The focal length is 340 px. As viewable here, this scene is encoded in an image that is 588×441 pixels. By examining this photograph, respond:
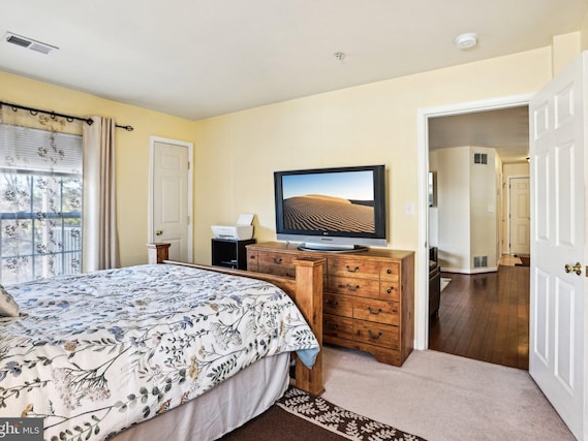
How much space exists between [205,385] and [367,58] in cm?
256

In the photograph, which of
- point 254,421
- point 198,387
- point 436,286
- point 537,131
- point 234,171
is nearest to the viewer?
point 198,387

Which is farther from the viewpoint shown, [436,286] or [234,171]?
[234,171]

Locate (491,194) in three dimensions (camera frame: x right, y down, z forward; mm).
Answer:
(3927, -514, 6551)

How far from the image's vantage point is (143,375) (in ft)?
4.45

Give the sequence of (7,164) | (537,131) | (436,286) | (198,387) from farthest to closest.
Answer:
(436,286), (7,164), (537,131), (198,387)

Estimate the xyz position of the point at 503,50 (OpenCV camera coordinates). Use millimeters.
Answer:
(1605, -1303, 2517)

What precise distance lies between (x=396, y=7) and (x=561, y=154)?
1324mm

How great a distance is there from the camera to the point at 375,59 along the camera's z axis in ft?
8.86

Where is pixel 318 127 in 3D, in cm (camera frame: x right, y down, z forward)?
(27, -99, 357)

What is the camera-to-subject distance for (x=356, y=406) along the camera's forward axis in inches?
82.7

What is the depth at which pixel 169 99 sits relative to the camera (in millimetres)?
3757

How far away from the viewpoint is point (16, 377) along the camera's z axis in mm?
1110

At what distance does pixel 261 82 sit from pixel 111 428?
290 centimetres

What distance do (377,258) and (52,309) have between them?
211 cm

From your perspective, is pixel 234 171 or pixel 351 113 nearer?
pixel 351 113

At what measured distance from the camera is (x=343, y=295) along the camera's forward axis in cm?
283

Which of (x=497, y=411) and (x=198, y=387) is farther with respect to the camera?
(x=497, y=411)

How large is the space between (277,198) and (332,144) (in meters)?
0.82

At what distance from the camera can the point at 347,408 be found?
208 centimetres

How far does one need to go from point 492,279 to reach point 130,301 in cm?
589

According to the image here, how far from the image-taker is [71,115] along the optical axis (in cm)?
346

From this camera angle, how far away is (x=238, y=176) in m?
4.28
